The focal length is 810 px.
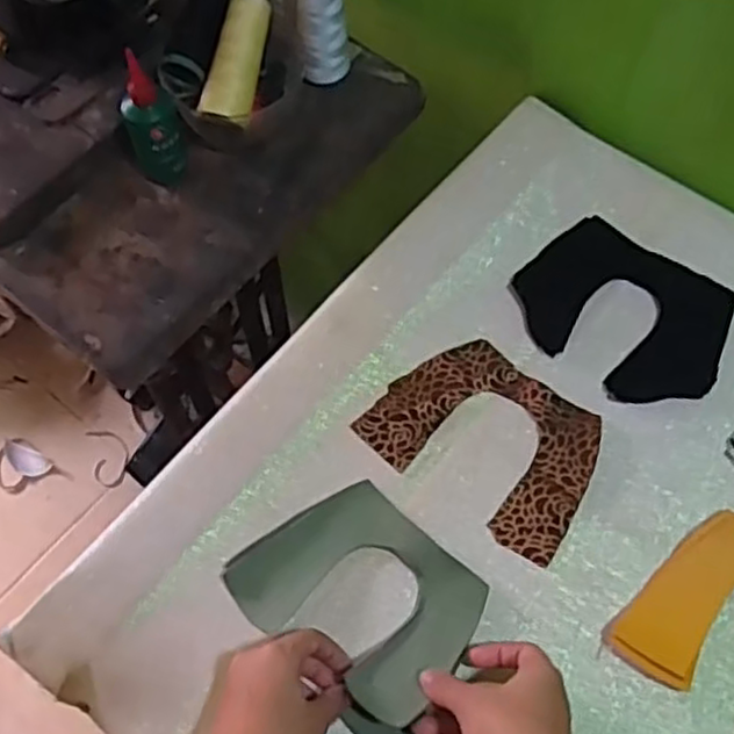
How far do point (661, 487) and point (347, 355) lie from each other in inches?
9.62

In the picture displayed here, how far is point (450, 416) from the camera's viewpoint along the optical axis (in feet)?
1.991

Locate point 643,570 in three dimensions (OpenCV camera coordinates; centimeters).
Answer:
(18.8, 13.9, 55.5)

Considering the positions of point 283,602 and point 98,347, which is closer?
point 283,602

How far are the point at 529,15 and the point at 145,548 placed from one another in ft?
1.697

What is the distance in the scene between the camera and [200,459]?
58.4cm

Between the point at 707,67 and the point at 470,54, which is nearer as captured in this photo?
the point at 707,67

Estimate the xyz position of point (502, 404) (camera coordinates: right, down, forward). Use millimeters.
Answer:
(99, 29, 610)

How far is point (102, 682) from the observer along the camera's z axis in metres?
0.520

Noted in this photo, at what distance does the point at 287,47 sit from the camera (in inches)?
29.44

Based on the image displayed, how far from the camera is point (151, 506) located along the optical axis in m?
0.572

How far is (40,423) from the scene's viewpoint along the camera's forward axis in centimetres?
145.4

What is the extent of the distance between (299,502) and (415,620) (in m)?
0.117

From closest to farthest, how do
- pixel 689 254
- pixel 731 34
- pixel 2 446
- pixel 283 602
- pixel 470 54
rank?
pixel 283 602 < pixel 731 34 < pixel 689 254 < pixel 470 54 < pixel 2 446

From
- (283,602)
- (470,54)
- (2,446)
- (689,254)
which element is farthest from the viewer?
(2,446)

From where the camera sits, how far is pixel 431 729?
1.551ft

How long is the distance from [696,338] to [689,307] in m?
0.026

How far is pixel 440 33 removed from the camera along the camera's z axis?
76.7cm

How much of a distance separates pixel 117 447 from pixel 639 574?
1.053 meters

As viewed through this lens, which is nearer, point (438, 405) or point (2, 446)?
point (438, 405)

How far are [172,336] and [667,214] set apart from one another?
1.349 feet

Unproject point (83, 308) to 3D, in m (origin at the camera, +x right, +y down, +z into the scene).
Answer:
(-0.234, -0.048, 0.664)

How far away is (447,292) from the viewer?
65.1 centimetres
